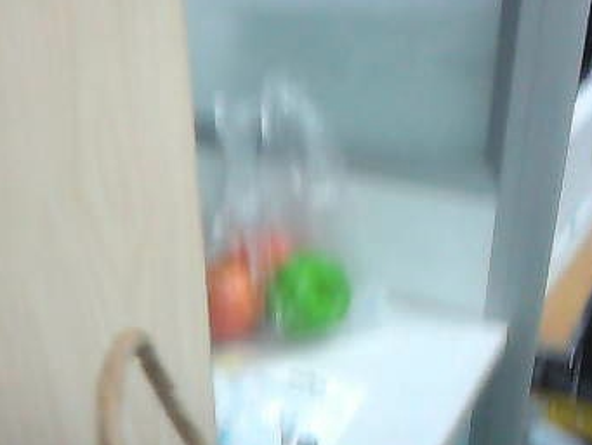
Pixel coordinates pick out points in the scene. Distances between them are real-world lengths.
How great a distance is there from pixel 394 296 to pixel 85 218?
625 mm

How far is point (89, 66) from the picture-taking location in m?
0.212

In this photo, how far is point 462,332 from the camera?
2.516 feet

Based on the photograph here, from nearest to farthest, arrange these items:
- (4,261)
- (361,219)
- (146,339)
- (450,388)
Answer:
(4,261) < (146,339) < (450,388) < (361,219)

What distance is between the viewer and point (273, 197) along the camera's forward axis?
2.495ft

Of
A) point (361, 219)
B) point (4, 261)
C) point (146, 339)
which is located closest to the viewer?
point (4, 261)

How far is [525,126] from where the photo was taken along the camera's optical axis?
706 millimetres

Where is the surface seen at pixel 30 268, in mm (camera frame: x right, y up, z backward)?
(-71, -12, -207)

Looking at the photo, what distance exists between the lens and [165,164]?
0.242 m

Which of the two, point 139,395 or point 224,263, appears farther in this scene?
point 224,263

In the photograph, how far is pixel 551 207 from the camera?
2.380 ft

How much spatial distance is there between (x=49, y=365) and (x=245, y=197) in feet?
1.744

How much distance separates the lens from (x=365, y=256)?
0.818 metres

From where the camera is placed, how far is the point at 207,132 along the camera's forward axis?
76.0 cm

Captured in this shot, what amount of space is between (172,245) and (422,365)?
1.656 feet

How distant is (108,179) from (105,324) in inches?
1.72

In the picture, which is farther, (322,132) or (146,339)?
(322,132)

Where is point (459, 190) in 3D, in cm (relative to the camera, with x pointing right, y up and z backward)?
(15.3, 3.0, -75.1)

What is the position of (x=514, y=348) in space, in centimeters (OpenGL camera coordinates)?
(21.5, -12.4, -78.7)

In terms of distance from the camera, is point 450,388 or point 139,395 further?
point 450,388

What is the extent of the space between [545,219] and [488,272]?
75 mm

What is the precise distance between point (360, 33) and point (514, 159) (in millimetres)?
184

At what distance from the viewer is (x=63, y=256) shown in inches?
8.51
